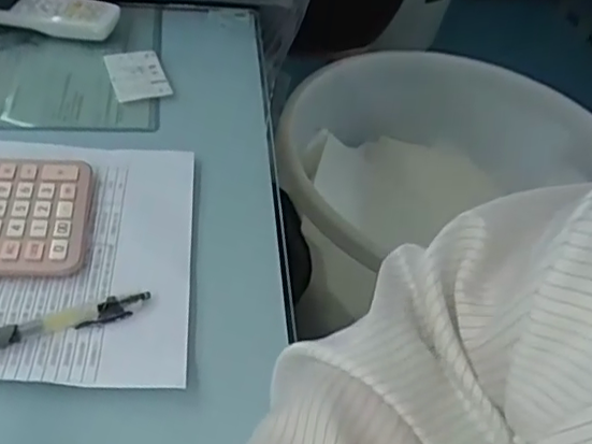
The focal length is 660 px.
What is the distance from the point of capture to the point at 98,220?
0.46 meters

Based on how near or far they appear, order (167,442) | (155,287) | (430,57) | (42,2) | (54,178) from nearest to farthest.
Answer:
1. (167,442)
2. (155,287)
3. (54,178)
4. (42,2)
5. (430,57)

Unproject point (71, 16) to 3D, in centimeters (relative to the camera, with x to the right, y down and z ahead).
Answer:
(-22.0, -20.1, 61.4)

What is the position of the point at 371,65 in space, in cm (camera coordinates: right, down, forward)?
(12.0, -25.3, 105.9)

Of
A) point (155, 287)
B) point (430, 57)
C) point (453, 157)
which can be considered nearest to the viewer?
point (155, 287)

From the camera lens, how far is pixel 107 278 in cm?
42.6

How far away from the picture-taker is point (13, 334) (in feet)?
1.26

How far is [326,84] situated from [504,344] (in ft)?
2.66

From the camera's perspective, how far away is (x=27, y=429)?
1.179ft

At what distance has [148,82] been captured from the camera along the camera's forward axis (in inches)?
23.21

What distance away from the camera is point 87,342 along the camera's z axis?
39.3cm

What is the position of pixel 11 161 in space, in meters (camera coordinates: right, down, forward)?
(-0.215, -0.045, 0.476)

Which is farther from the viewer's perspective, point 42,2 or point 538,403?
point 42,2

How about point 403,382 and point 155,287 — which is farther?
point 155,287

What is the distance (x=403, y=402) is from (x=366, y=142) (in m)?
0.92

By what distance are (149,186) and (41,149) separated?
92 millimetres

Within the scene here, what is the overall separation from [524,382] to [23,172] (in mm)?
363

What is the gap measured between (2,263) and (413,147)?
3.133 feet

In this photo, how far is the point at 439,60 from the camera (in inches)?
42.25

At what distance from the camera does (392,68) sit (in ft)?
3.48

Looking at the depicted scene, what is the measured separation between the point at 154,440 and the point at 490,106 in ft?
3.15

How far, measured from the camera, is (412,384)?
12.33 inches

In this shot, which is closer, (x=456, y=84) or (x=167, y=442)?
(x=167, y=442)
